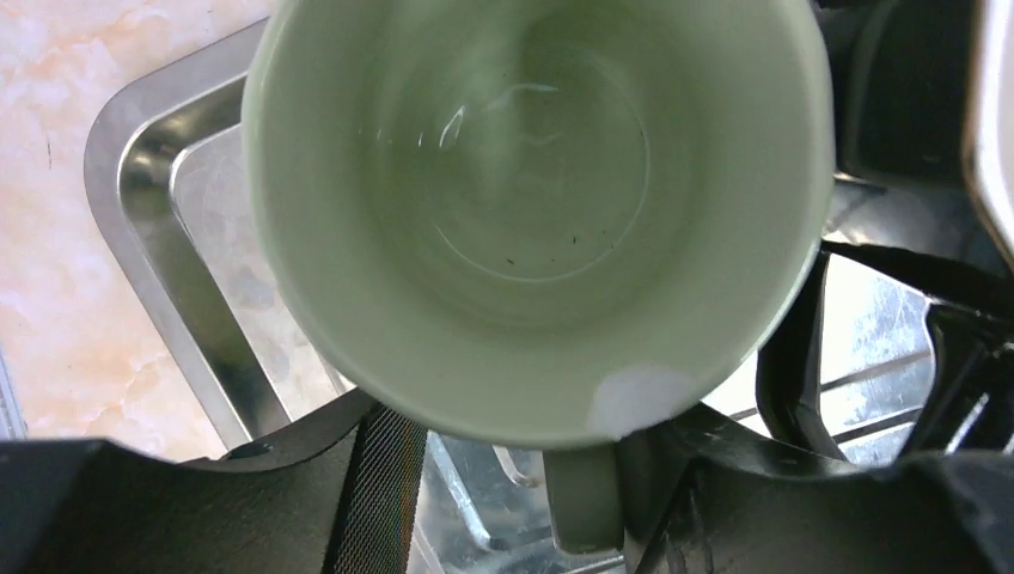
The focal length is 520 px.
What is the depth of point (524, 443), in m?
0.08
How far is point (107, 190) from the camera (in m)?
0.16
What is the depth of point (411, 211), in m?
0.13
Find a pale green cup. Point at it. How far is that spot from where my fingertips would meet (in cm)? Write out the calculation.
Where the fingertips would meet: at (515, 354), depth ~ 14.9 cm
Pale green cup: at (539, 166), depth ~ 13.7 cm
Ahead = object depth - fingertip depth = 13.7 - 14.9 = -1.2 cm
Right of the fingertips ~ 0.6 cm
Down from the fingertips ~ -5.1 cm
Distance = sqrt(ahead**2 + right**2 + down**2) = sqrt((-1.2)**2 + 0.6**2 + (-5.1)**2) = 5.3 cm
